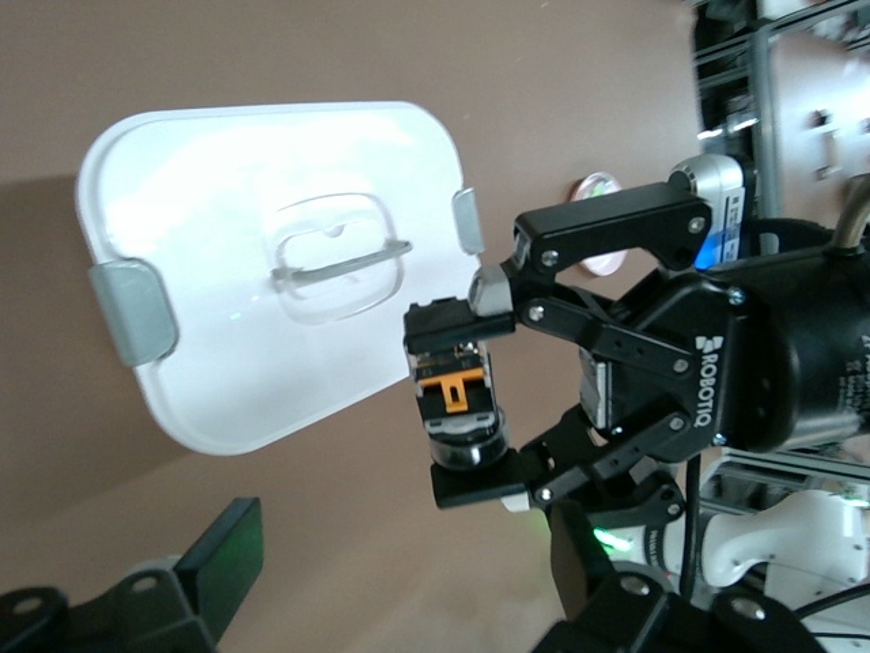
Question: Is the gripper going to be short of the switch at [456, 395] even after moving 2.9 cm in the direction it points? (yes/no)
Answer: yes

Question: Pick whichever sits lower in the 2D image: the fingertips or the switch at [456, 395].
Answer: the fingertips

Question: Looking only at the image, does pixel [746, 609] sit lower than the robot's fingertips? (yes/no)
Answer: yes

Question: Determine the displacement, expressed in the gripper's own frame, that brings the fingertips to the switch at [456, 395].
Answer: right: 1.7 cm; up: 3.5 cm; forward: 4.2 cm

